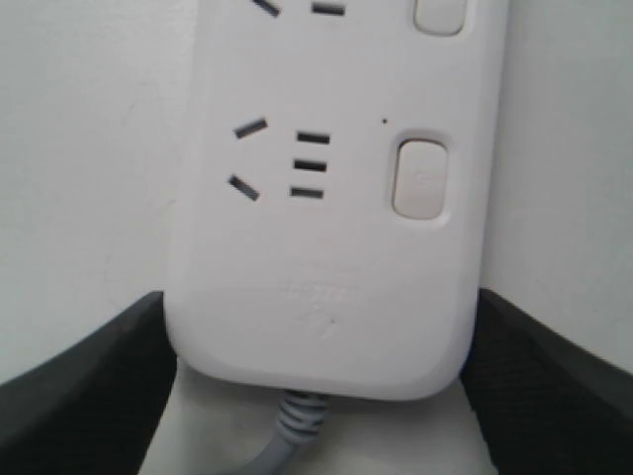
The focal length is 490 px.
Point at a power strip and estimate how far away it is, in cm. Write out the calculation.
Pixel: (330, 215)
Edges: (184, 171), (486, 204)
Size in the image = sqrt((486 - 184)**2 + (204 - 171)**2) = 304 px
Real size ~ 6.7 cm
Distance = focal length * real size / size in the image = 490 * 6.7 / 304 = 10.8 cm
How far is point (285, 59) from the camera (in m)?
0.106
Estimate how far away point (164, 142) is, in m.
0.141
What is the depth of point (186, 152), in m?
0.107
